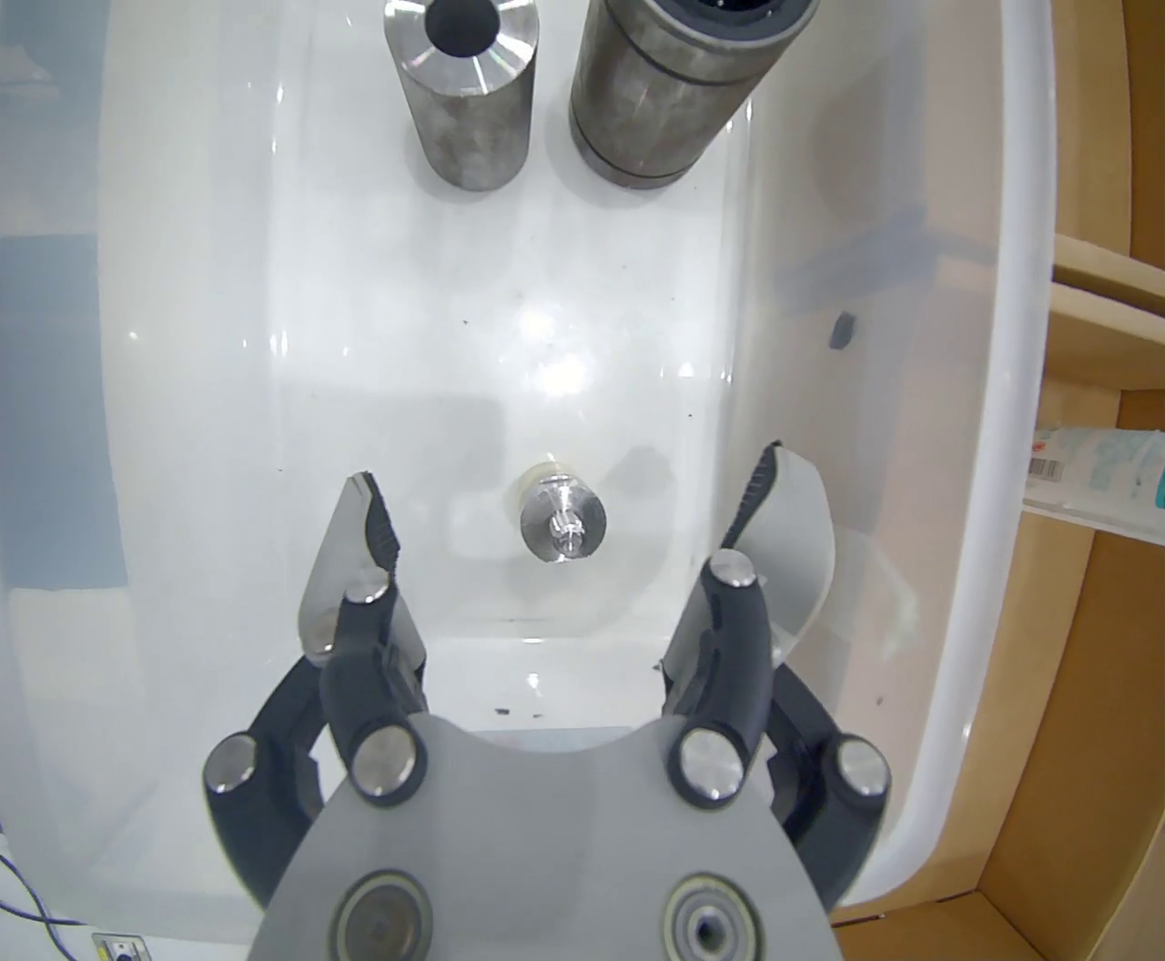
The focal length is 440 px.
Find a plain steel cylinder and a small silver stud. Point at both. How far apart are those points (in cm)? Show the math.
Plain steel cylinder: pixel (469, 88), depth ≈ 10.3 cm
Small silver stud: pixel (555, 526), depth ≈ 12.1 cm
Offset across the image ≈ 11.2 cm
Depth offset = 12.1 − 10.3 = 1.8 cm
Distance = √(offset across the image² + depth offset²) = √(11.2² + 1.8²) = 11.3 cm
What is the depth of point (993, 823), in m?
0.230
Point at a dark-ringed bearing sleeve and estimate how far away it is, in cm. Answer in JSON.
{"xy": [676, 93], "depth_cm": 10.5}
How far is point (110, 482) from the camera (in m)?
0.151
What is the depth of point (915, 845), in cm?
9.2
